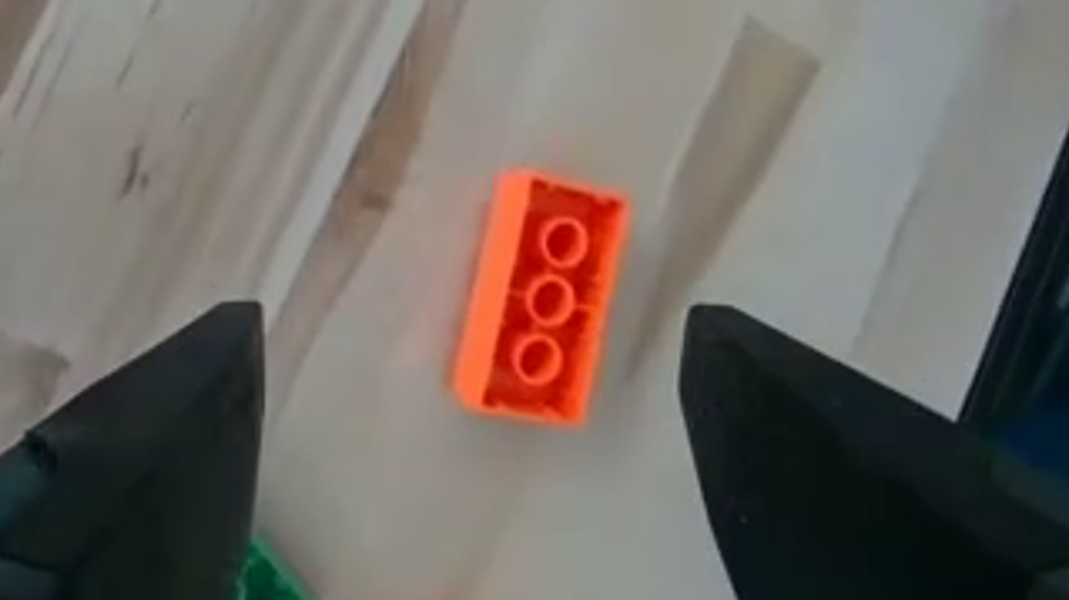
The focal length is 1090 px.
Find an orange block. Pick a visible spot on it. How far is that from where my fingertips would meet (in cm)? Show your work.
Where the fingertips would meet: pixel (493, 360), depth ~ 11.0 cm
Orange block: pixel (537, 296), depth ~ 30.1 cm
Forward = object depth - fingertip depth = 30.1 - 11.0 = 19.1 cm
Right of the fingertips ~ 3.0 cm
Down from the fingertips ~ 1.6 cm
Total distance = sqrt(forward**2 + right**2 + down**2) = sqrt(19.1**2 + 3.0**2 + 1.6**2) = 19.4 cm
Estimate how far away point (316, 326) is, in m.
0.292
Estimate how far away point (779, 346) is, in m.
0.095
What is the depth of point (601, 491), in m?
0.319
